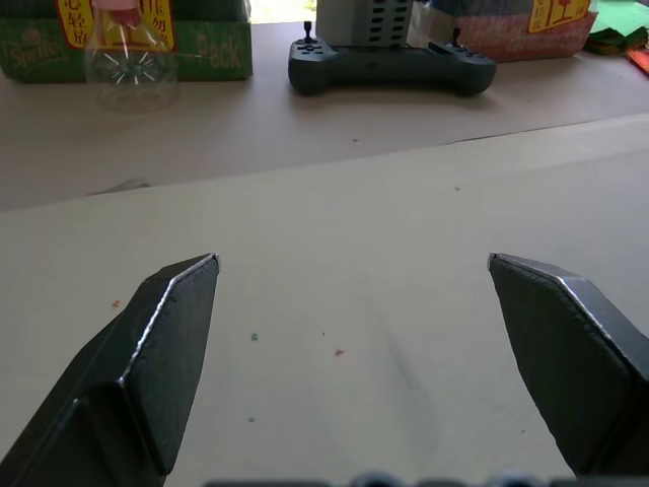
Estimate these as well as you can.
Report the depth value at point (475, 45).
495 mm
How far away from the viewer does point (181, 377) sit?
76 mm
camera-to-point (559, 43) minus camera-to-point (272, 327)?
348 mm
From where this photo was taken, how far away is point (371, 286)?
203 mm
does point (613, 70) sit further than 220 mm away from the lens
Reply YES or NO.
YES
What's the distance from my viewpoint to point (604, 368)?
62 mm
So how far is point (475, 45) from point (604, 368)?
528 mm
